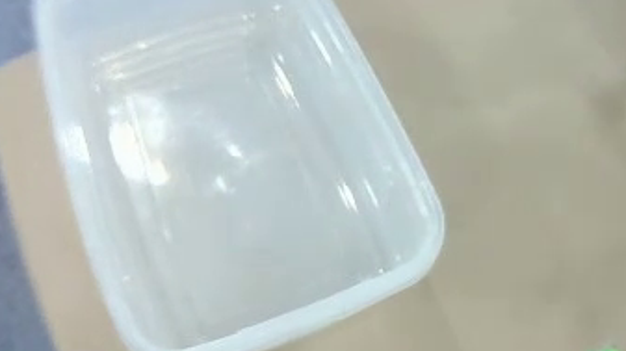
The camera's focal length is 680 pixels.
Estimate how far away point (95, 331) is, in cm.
46.3
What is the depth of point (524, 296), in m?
0.523
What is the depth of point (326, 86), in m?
0.518
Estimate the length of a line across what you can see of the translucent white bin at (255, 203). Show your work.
True span ≈ 21.1 cm
Opposite edges: (71, 191), (374, 78)
Span in the image = √((374 - 71)² + (191 - 78)²) = 323 px
